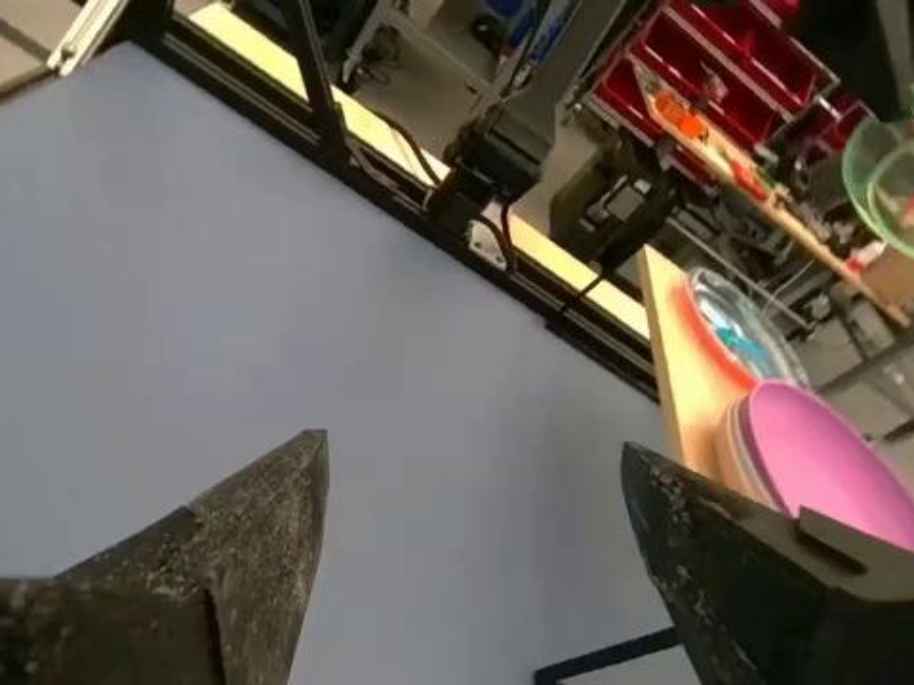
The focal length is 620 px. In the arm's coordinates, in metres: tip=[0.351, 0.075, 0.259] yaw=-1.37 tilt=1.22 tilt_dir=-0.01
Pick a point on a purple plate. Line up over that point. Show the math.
Purple plate: at (825, 474)
Spot straight below the gripper: below the picture
Error right in the picture ≈ 0.383 m
Error up in the picture ≈ 0.183 m
Picture right, in the arm's axes = (cos(yaw), sin(yaw)) = (cos(-1.37), sin(-1.37)) = (0.199, -0.980)
Picture up, in the arm's axes = (-sin(yaw), cos(yaw)) = (0.980, 0.199)
Move = error right × picture right + error up × picture up = 0.383 × (0.199, -0.980) + 0.183 × (0.980, 0.199) = (0.256, -0.339) m
New position = tip + move = (0.351, 0.075) + (0.256, -0.339) = (0.607, -0.264) m
Length of the move = √(0.256² + (-0.339)²) = 0.425 m
Lined up before the move (within 0.02 m)? 0.425 ≥ 0.02, so no
